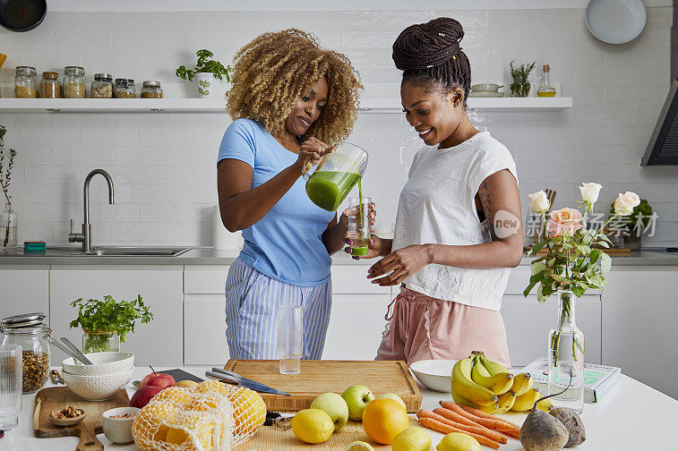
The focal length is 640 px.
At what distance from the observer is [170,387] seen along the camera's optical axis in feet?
3.89

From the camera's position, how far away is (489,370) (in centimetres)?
131

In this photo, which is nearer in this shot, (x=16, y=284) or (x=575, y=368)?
(x=575, y=368)

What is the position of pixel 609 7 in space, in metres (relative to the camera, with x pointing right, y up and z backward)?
(1.64, 1.32, -3.90)

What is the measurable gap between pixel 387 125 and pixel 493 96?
0.66m

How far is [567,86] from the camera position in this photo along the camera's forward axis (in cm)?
397

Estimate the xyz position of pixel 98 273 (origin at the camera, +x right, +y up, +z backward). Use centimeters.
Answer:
(-125, -25, -333)

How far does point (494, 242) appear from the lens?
168 cm

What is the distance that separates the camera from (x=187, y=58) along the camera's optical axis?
3932 millimetres

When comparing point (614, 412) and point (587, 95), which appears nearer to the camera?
point (614, 412)

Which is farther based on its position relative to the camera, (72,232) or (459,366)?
(72,232)

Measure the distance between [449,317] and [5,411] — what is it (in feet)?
3.50

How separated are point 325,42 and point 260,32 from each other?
0.41 metres

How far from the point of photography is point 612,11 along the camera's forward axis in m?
3.91

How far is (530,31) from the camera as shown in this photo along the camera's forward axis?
3954 mm

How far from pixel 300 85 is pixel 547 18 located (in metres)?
2.56

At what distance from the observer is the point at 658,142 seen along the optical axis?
383cm

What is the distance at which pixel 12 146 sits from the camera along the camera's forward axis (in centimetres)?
396

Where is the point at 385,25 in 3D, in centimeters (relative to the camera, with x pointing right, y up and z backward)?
(29, 124, -397)

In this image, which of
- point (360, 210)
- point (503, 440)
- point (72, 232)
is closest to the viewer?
point (503, 440)

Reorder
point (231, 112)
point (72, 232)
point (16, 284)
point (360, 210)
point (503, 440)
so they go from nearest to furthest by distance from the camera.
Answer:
point (503, 440) → point (360, 210) → point (231, 112) → point (16, 284) → point (72, 232)

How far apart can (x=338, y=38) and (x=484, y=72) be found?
93cm

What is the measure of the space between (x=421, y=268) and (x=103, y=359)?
2.60 ft
